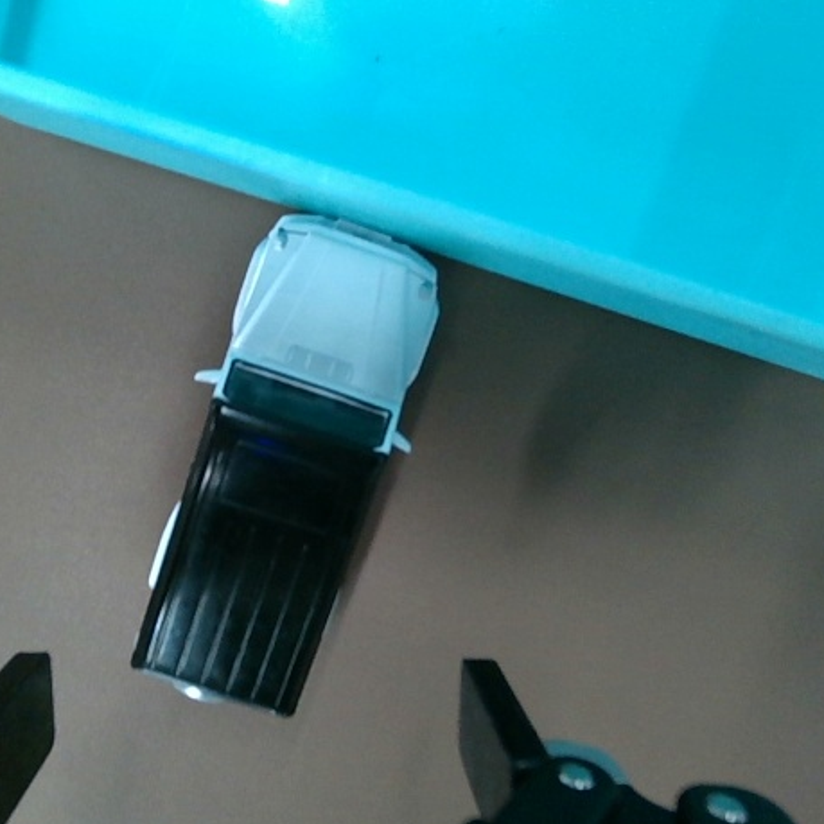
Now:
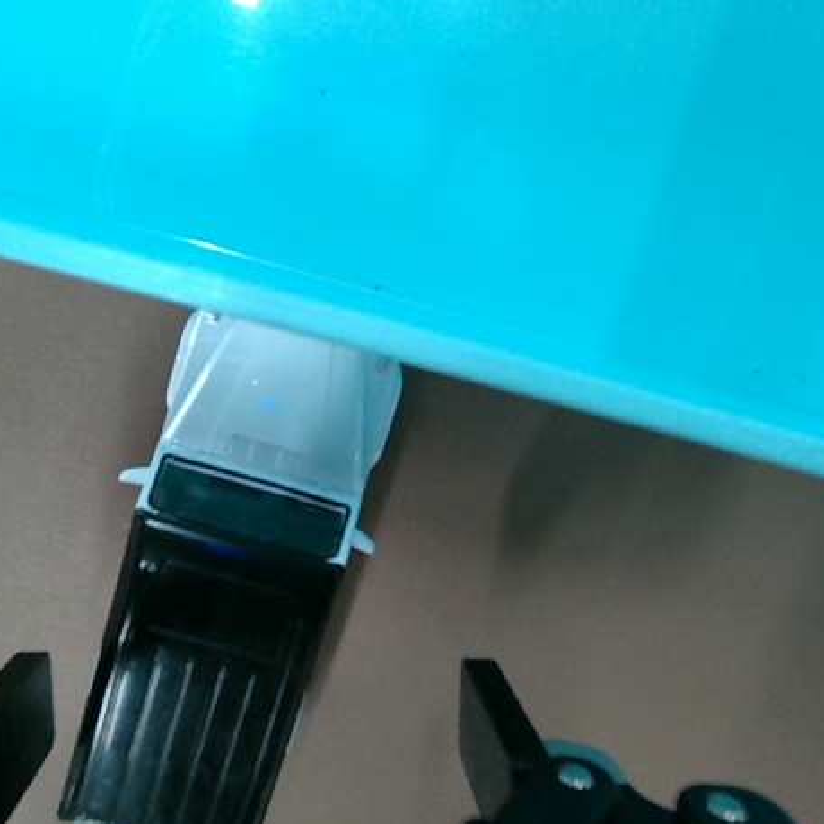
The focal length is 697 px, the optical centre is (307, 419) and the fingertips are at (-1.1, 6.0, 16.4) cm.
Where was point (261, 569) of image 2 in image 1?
[317, 453]
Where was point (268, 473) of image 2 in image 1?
[322, 379]
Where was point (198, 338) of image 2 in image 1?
[265, 262]
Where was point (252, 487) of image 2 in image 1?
[308, 390]
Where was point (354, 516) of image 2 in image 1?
[394, 420]
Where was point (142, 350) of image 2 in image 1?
[210, 282]
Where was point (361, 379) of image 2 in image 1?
[405, 301]
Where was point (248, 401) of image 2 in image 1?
[308, 317]
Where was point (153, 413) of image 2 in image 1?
[218, 338]
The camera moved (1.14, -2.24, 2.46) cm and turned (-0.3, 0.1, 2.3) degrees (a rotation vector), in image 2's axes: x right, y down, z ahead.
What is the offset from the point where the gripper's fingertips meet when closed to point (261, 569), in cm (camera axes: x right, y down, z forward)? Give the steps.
In image 1: (317, 453)
Lens distortion: small
With the camera's turn undone = (317, 453) rotated by (0.3, -0.1, -2.3) degrees = (317, 449)
Disparity in y = 449 − 569 = -120 px
Pixels from centre = 449 − 419 = 30 px
Depth = (focal length × move down − pixels from centre × move ahead) / disparity = (697 × (-2.24) − 30 × 2.46) / (-120) = (-1561.28 − 73.8) / (-120) = -1635.08 / (-120) = 13.6 cm
Right of the camera = (x − centre x) × depth / focal length = (261 − 307) × 13.6 / 697 = -0.9 cm
Down from the camera = (y − centre y) × depth / focal length = (569 − 419) × 13.6 / 697 = 2.9 cm
Offset = (right, down, depth) − fingertips = (-0.9, 2.9, 13.6) − (-1.1, 6.0, 16.4) = (0.2, -3.1, -2.8) cm
Between the fingers? no
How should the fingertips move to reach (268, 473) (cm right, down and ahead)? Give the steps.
In image 1: (322, 379)
Lens distortion: small
With the camera's turn undone = (322, 379) rotated by (0.3, -0.1, -2.3) degrees = (319, 375)
Disparity in y = 375 − 473 = -98 px
Pixels from centre = 375 − 419 = -44 px
Depth = (focal length × move down − pixels from centre × move ahead) / disparity = (697 × (-2.24) − (-44) × 2.46) / (-98) = (-1561.28 − (-108.24)) / (-98) = -1453.04 / (-98) = 14.8 cm
Right of the camera = (x − centre x) × depth / focal length = (268 − 307) × 14.8 / 697 = -0.8 cm
Down from the camera = (y − centre y) × depth / focal length = (473 − 419) × 14.8 / 697 = 1.1 cm
Offset = (right, down, depth) − fingertips = (-0.8, 1.1, 14.8) − (-1.1, 6.0, 16.4) = (0.3, -4.9, -1.6) cm
Between the fingers? no
